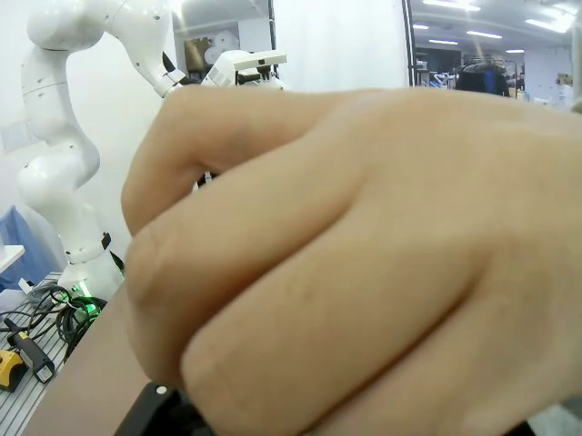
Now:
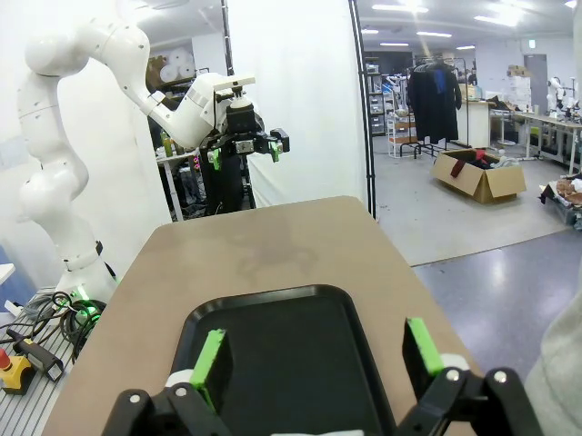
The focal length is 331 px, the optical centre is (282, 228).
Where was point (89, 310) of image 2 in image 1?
[88, 308]
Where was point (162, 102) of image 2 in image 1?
[180, 82]
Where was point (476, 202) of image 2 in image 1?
hidden
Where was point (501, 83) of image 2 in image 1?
[549, 90]
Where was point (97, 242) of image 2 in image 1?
[105, 234]
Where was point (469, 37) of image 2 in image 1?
[519, 41]
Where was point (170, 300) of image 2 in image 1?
hidden
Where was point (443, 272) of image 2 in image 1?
hidden
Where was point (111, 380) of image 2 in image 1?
[86, 409]
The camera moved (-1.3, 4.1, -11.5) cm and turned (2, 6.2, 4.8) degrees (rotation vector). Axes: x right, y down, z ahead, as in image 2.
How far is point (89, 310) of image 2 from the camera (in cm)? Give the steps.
Match in image 1: (88, 308)
Lens distortion: too large to triangulate
Depth by eye ≈ 71.5 cm
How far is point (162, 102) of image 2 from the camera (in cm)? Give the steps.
Match in image 1: (180, 82)
Lens distortion: too large to triangulate
Depth by eye ≈ 68.6 cm
